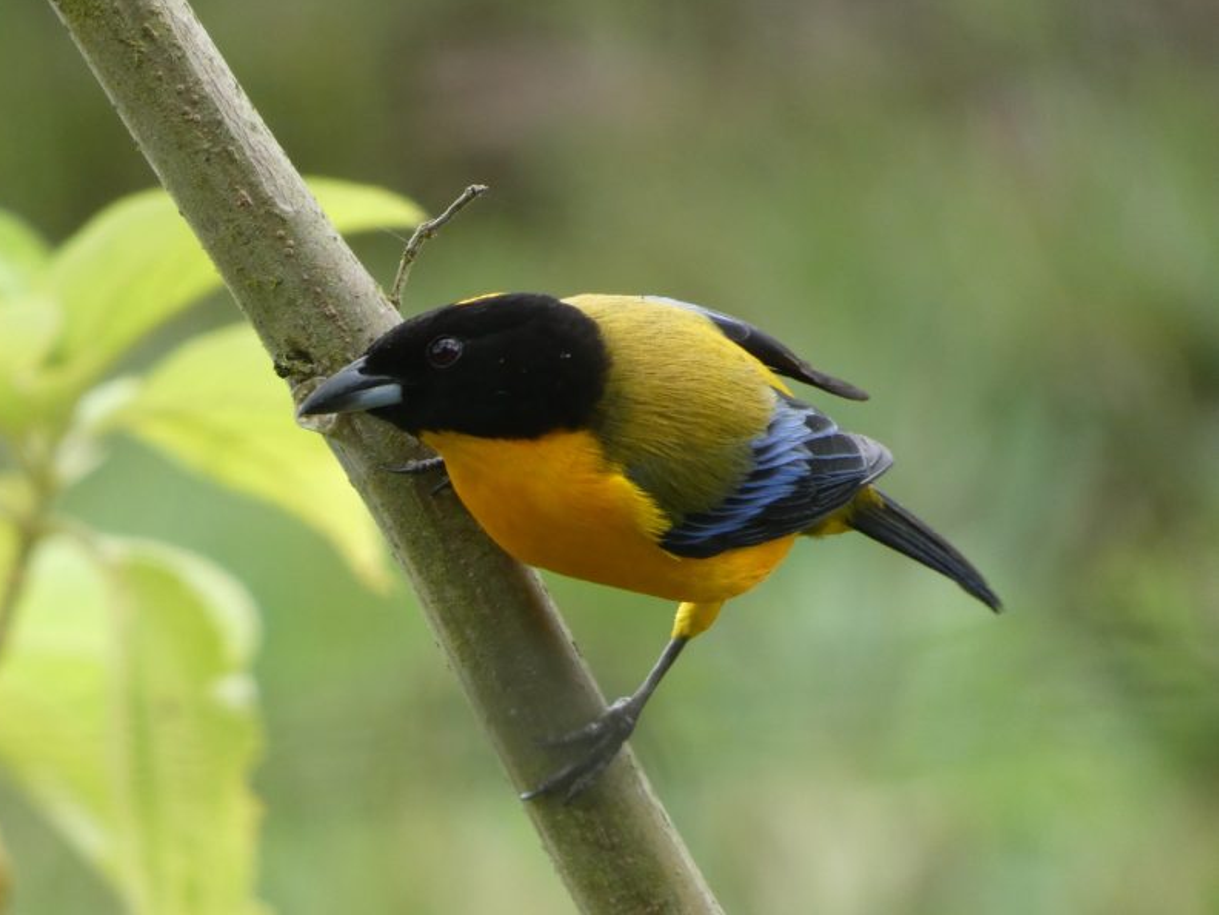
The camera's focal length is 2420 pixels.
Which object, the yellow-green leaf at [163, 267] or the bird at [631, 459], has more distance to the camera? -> bird
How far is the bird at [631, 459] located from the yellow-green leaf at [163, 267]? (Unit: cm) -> 12.8
